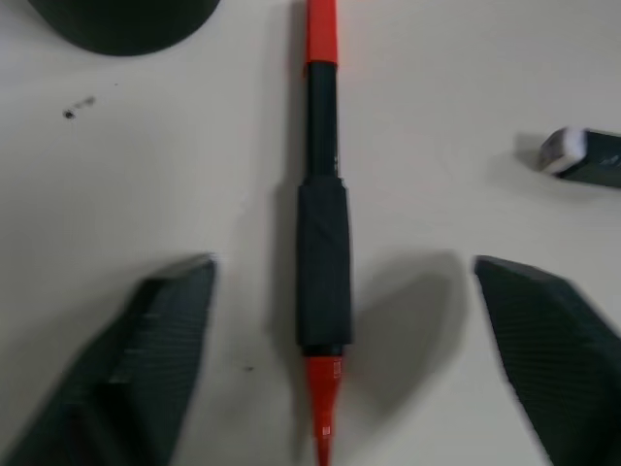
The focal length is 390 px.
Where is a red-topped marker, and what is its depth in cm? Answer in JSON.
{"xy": [324, 288], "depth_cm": 9.5}
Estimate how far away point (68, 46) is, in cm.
11.4
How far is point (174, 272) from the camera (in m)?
0.082
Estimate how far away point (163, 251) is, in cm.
10.0
